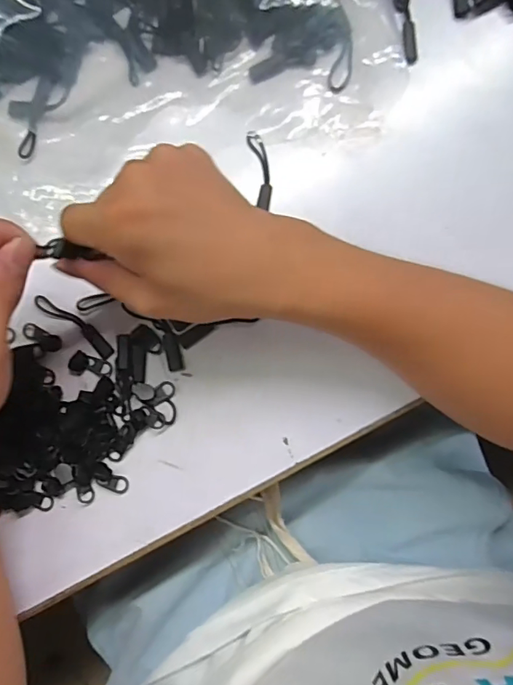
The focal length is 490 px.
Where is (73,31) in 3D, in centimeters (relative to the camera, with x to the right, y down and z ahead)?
(-12.0, -20.2, 33.2)

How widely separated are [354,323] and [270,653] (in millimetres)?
250

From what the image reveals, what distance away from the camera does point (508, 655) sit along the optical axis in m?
0.235

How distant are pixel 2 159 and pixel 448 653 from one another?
395 mm

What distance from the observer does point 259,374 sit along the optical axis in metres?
0.317

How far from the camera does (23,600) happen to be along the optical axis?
291 millimetres

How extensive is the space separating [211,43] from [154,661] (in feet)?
1.491

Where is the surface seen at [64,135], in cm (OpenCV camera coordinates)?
(-12.7, -13.5, 32.9)

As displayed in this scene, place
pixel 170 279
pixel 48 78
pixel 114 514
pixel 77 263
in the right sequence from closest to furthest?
pixel 170 279 < pixel 77 263 < pixel 114 514 < pixel 48 78

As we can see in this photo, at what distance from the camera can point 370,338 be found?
267 millimetres

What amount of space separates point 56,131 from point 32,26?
0.066m

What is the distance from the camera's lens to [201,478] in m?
0.309

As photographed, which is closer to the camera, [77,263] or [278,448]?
[77,263]

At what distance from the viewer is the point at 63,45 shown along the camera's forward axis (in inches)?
13.13

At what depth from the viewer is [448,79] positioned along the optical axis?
336mm

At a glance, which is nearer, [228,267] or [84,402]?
[228,267]

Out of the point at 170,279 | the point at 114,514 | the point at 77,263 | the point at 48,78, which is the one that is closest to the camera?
the point at 170,279

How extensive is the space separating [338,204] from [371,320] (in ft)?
0.354

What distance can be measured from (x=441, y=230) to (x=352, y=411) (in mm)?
131

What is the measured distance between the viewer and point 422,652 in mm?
252

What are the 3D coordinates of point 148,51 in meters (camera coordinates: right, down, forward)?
(-0.071, -0.190, 0.335)

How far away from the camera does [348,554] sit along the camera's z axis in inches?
15.68
